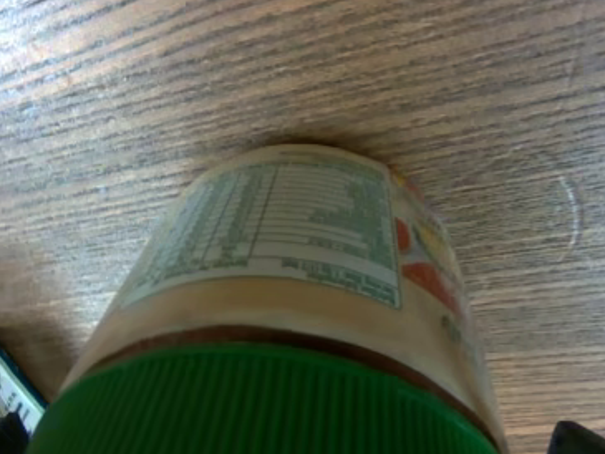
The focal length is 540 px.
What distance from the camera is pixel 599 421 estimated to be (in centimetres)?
14.5

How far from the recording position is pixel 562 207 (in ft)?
0.377

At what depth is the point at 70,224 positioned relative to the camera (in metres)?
0.128

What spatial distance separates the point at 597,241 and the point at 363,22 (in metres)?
0.069

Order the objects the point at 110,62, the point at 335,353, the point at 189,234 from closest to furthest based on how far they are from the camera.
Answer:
the point at 335,353 < the point at 189,234 < the point at 110,62

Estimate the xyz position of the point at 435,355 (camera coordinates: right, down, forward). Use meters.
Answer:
(0.017, 0.017, 0.070)

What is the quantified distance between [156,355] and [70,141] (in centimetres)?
7.3

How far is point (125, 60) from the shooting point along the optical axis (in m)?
0.108

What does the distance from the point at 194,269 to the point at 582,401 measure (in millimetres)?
119

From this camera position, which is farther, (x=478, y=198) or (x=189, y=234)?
(x=478, y=198)

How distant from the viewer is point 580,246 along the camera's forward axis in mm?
119

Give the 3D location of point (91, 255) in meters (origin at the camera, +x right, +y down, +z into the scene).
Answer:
(-0.053, 0.007, 0.132)

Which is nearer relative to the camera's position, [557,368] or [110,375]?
[110,375]

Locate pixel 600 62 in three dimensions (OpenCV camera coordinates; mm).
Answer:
(54, -30, 100)

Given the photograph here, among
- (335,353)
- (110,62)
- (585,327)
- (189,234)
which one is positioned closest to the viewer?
(335,353)

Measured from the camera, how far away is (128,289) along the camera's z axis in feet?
0.266

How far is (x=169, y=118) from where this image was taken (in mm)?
113

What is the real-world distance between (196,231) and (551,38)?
7.2 cm

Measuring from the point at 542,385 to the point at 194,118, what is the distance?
4.34 inches

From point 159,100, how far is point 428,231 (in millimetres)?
60

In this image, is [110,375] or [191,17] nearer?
[110,375]

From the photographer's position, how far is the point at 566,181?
0.112 m

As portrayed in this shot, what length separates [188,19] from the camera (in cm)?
10.3
